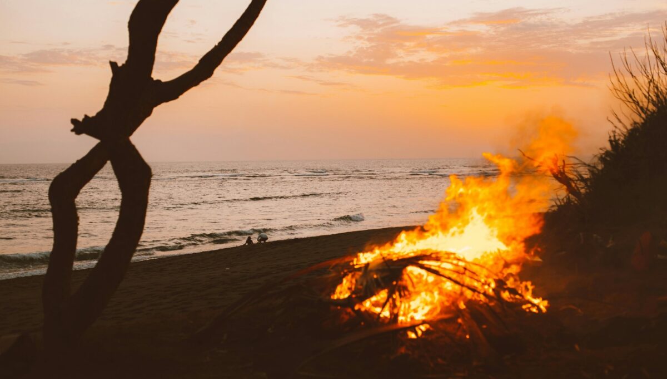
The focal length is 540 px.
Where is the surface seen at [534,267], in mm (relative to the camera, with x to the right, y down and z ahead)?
(3255, 1257, 8719)

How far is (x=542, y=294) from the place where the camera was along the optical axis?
7.16 meters

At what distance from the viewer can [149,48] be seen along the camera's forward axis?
4695mm

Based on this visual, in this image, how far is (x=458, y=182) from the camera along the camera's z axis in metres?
6.96

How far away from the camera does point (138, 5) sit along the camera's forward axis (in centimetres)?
469

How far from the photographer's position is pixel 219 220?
88.7 ft

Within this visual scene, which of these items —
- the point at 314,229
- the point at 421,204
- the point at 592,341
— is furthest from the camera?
the point at 421,204

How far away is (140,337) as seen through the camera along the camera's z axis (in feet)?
18.8

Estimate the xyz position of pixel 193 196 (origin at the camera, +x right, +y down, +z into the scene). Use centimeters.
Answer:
(-1098, 57, 4238)

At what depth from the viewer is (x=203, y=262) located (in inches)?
548

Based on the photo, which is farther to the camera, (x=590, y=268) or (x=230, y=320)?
(x=590, y=268)

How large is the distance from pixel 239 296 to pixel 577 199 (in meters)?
6.69

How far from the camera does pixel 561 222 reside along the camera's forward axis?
10.3 meters

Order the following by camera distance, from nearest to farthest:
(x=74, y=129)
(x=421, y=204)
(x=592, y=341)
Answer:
1. (x=74, y=129)
2. (x=592, y=341)
3. (x=421, y=204)

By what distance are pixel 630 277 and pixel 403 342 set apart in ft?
13.9

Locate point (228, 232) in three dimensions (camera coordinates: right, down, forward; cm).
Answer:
(-429, 175, 2211)

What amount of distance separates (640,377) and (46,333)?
17.3 feet

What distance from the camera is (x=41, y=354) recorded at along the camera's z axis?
16.5 feet

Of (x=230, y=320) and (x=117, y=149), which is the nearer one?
(x=117, y=149)

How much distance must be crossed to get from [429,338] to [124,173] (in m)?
3.19

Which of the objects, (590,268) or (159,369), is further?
(590,268)

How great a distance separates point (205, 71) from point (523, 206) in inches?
288

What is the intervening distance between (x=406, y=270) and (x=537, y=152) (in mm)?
6030
